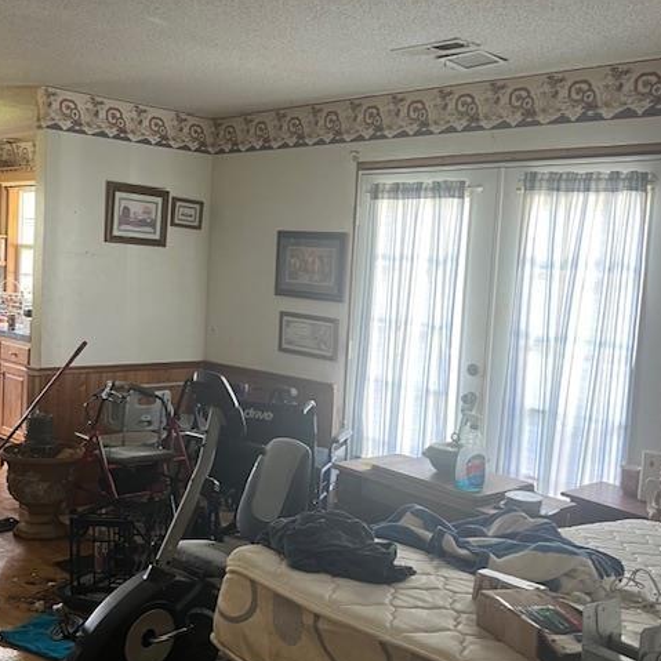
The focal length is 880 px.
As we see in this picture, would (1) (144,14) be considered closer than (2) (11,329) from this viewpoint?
Yes

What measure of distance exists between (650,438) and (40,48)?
135 inches

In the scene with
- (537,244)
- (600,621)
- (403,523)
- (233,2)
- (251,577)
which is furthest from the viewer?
(537,244)

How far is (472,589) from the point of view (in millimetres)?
2213

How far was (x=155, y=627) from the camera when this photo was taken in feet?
9.38

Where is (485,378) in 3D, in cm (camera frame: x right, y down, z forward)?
(82, 26, 466)

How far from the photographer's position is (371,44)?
400cm

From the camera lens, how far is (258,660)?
2.20m

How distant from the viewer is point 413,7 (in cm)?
340

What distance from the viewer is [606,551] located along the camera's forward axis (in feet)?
8.97

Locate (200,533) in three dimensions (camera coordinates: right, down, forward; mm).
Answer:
(-656, 1026, 4396)

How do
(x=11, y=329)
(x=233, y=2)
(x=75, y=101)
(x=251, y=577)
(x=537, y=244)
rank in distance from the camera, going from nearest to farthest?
(x=251, y=577) < (x=233, y=2) < (x=537, y=244) < (x=75, y=101) < (x=11, y=329)

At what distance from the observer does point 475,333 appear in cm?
471

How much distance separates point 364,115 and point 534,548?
137 inches

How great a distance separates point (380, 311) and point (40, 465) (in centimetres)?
211

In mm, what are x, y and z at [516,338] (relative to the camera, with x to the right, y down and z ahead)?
(956, 43, 4538)

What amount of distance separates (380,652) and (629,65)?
125 inches

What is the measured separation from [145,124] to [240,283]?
1.25 metres

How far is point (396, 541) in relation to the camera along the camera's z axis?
2599 millimetres

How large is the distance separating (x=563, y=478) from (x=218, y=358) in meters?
2.82

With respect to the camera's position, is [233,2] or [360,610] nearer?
[360,610]

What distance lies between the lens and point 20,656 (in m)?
3.26

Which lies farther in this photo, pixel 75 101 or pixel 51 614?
pixel 75 101
